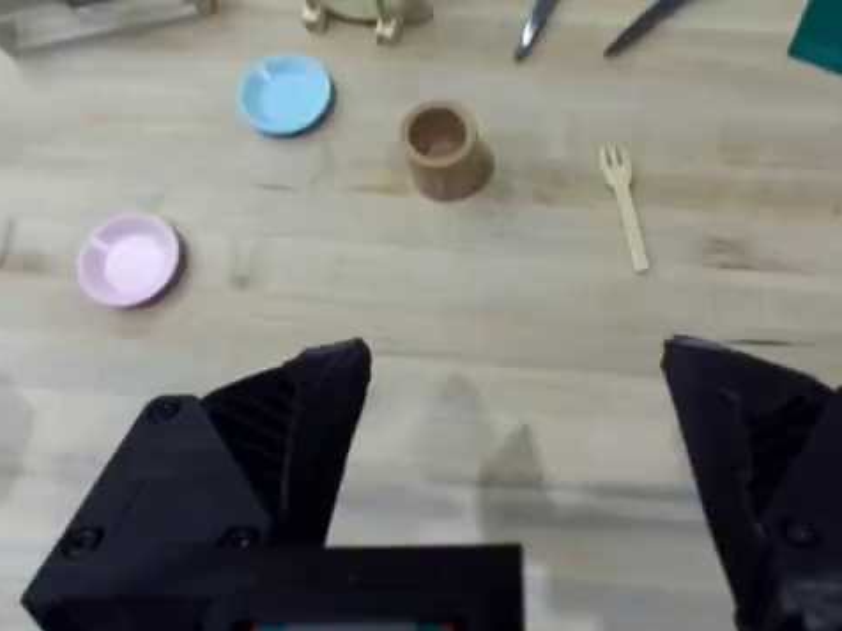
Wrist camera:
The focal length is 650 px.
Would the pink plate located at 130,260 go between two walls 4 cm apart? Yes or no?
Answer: no
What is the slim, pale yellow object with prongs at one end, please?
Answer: A small fork
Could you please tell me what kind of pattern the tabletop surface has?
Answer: Wood grain
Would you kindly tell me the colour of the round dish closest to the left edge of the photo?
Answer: Light pink
